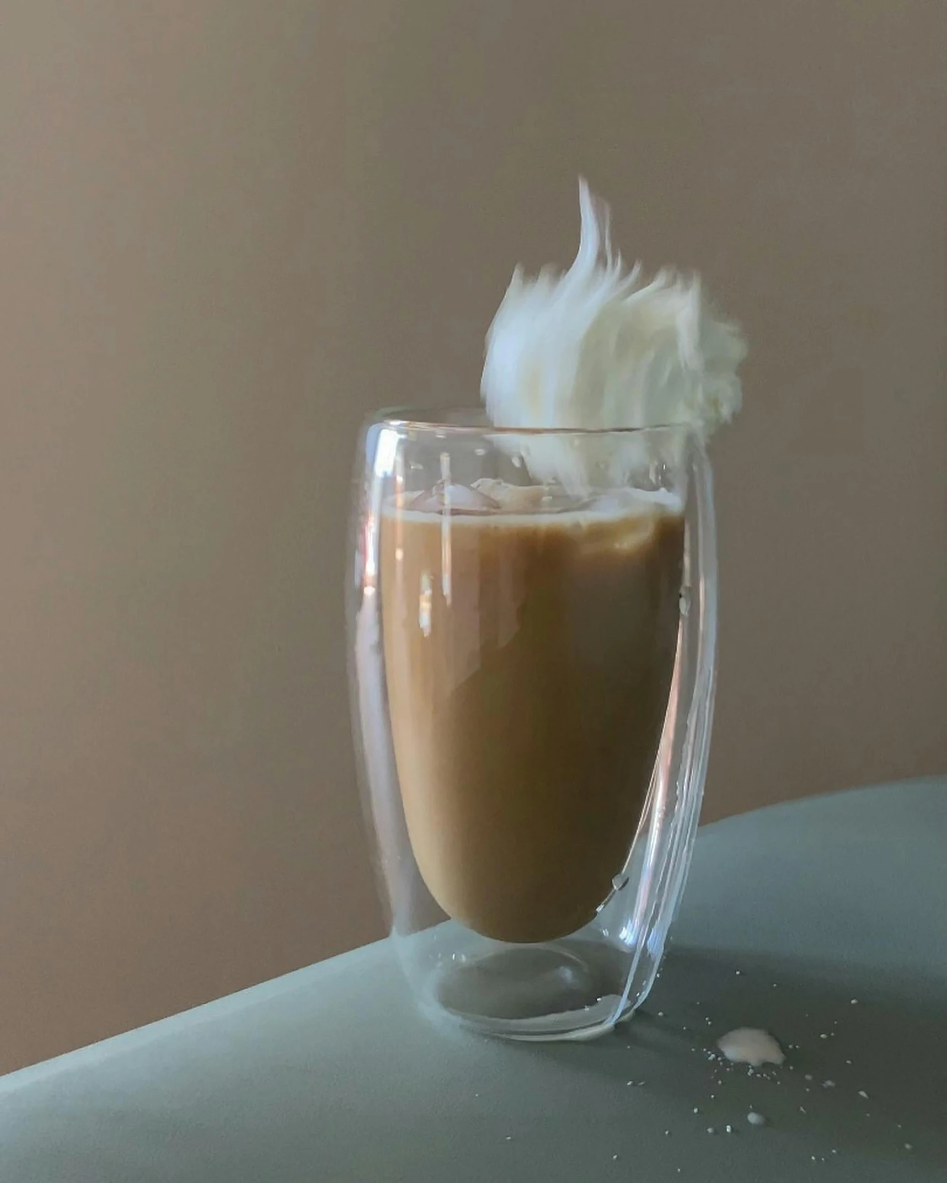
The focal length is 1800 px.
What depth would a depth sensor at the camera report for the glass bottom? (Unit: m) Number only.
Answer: 0.441
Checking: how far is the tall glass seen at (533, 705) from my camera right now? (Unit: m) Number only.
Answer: 0.406
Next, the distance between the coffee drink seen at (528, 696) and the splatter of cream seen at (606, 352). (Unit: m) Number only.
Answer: 0.080
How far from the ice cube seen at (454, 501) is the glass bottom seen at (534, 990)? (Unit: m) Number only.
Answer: 0.125
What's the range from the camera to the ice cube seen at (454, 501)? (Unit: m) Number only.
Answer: 0.407
